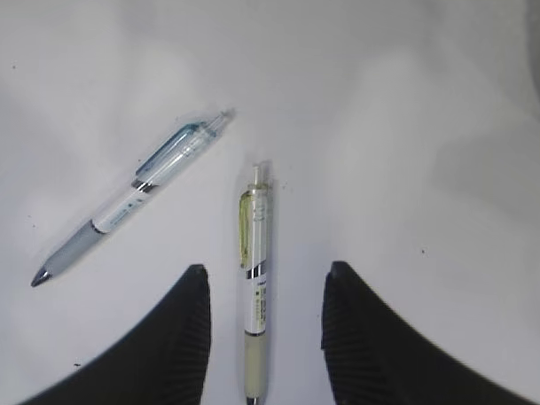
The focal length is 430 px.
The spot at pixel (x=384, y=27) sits 21.7cm from the camera.
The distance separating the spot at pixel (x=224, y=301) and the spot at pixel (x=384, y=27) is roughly 17.1cm.
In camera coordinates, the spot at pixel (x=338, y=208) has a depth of 23.7cm.
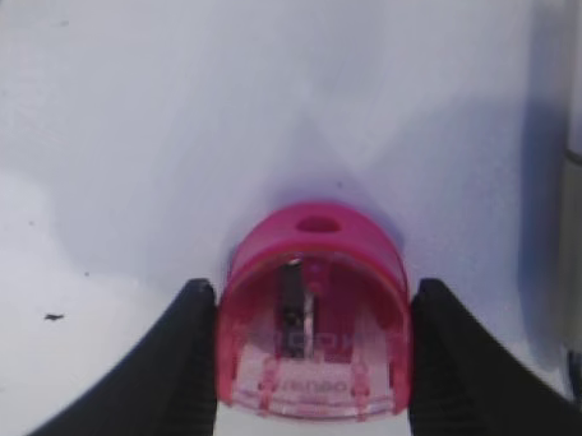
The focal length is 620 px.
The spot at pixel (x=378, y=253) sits 10.9cm from the camera.
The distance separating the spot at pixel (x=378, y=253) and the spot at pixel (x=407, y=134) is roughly 2.3cm.
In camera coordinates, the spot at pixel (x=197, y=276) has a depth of 13.2cm.
